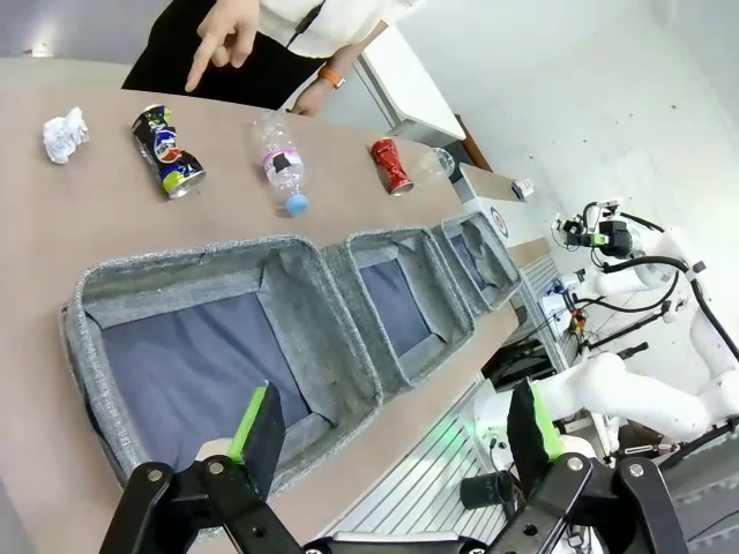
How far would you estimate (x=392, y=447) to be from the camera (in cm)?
56.1

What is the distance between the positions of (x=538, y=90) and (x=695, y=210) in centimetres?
176.4

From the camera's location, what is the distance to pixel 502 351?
2272 mm

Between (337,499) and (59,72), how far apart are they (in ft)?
5.867

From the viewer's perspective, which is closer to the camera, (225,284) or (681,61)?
(225,284)

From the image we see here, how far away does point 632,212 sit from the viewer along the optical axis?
305.7cm

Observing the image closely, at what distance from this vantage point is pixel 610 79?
2.963 meters

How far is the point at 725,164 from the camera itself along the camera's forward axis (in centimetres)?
249.9

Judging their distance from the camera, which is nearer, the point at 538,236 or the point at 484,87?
the point at 538,236

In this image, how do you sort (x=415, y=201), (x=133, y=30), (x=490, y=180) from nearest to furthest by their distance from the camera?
(x=415, y=201) → (x=133, y=30) → (x=490, y=180)

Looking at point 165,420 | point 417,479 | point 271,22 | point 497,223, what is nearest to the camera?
point 165,420

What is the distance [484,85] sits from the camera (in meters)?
3.500

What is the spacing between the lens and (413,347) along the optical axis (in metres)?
0.690

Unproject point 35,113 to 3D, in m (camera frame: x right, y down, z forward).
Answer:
(-0.382, -0.192, 0.330)

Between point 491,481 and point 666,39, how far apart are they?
387.4 cm

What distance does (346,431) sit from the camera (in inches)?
16.82

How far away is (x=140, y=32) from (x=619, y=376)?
1.977 metres

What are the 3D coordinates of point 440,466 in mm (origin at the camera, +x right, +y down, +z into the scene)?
(145, 400, 852)

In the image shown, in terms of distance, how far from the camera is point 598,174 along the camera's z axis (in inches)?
125.17

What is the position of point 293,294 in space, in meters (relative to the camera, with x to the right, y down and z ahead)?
(-0.097, 0.013, 0.501)

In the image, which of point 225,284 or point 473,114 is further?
point 473,114

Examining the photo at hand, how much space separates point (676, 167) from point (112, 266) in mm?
3826

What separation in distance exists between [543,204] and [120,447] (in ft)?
12.309
